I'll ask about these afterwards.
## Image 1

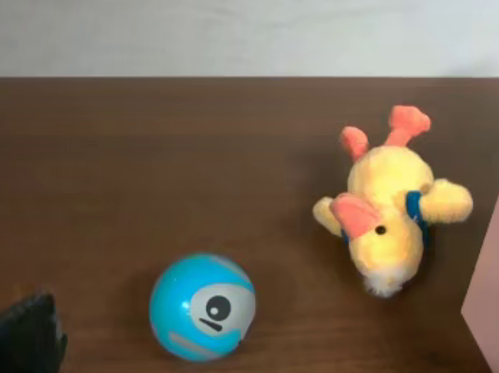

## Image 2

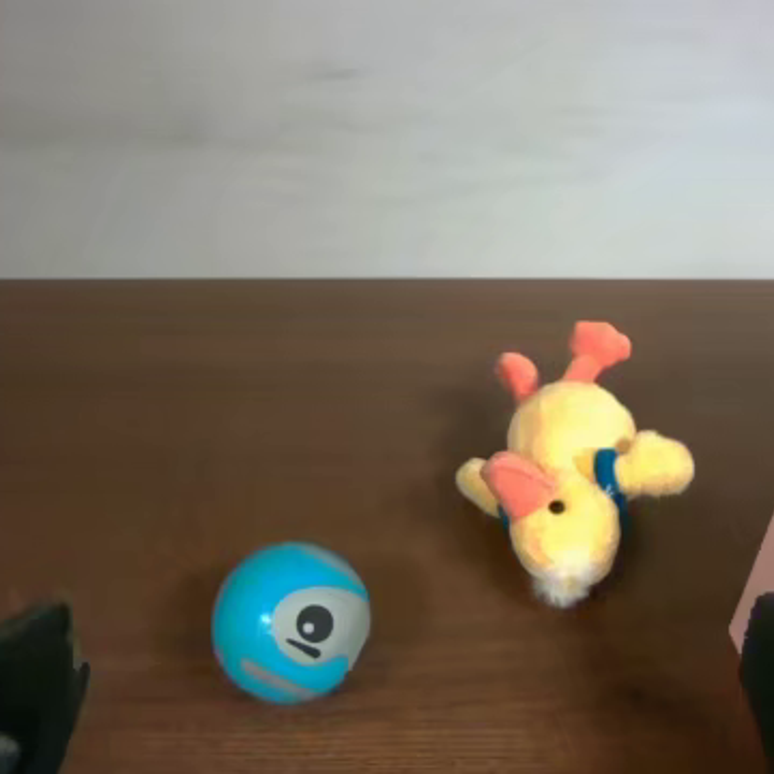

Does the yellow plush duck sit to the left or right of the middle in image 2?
Right.

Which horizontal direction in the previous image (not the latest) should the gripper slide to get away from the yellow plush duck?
Left.

